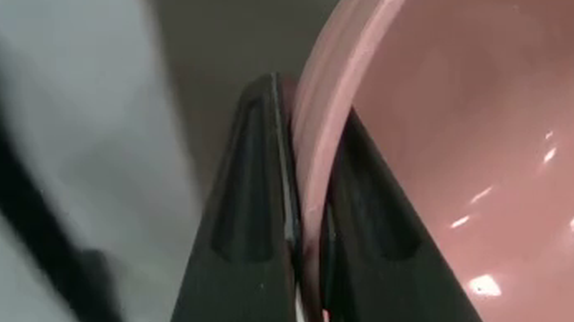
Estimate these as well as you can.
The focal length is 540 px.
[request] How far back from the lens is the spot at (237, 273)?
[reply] roughly 7.5cm
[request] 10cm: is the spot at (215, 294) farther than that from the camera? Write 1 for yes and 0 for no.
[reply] 0
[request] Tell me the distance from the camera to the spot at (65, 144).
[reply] roughly 14.3cm
